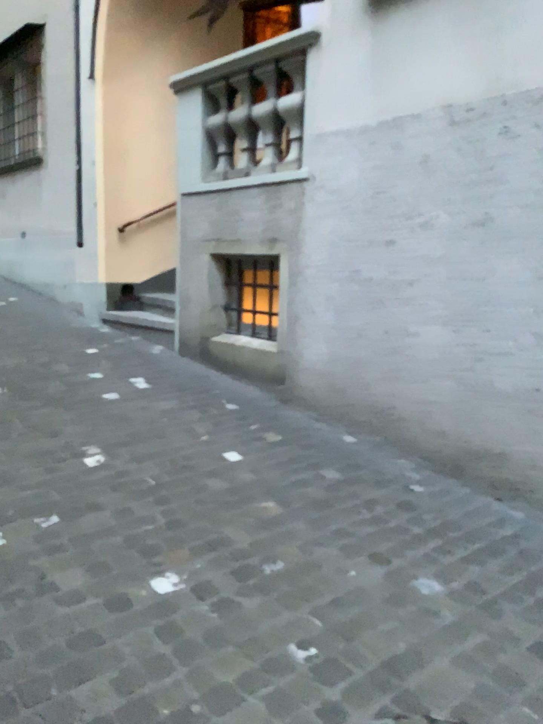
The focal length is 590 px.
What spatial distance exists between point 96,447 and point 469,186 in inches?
95.8

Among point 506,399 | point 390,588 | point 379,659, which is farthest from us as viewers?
point 506,399

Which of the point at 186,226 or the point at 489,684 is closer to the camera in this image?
the point at 489,684

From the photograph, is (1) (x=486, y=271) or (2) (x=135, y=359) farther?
(2) (x=135, y=359)

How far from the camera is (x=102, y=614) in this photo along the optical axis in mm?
1975

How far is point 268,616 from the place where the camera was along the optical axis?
80.1 inches

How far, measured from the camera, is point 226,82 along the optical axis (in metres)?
4.53

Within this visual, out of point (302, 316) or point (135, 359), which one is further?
point (135, 359)

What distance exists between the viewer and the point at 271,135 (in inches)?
167

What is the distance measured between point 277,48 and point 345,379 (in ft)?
7.60

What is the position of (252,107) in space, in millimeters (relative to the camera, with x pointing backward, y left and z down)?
(-4371, 139, -1826)

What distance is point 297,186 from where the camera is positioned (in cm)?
401

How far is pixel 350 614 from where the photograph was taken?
2090 mm

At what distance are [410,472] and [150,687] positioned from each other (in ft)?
6.53

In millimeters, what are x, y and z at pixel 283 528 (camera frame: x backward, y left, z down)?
(-2615, -55, 775)

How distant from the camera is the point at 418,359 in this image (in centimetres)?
340

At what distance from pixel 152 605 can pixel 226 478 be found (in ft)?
3.43

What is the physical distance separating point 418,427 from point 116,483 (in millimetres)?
1722

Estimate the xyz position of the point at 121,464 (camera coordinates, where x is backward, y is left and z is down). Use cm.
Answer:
(-307, 77, 57)

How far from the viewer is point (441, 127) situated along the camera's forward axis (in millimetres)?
3182

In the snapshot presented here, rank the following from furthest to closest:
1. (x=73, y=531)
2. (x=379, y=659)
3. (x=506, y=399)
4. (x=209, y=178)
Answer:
1. (x=209, y=178)
2. (x=506, y=399)
3. (x=73, y=531)
4. (x=379, y=659)

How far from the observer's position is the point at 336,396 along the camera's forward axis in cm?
386

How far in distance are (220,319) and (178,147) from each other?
1.50m
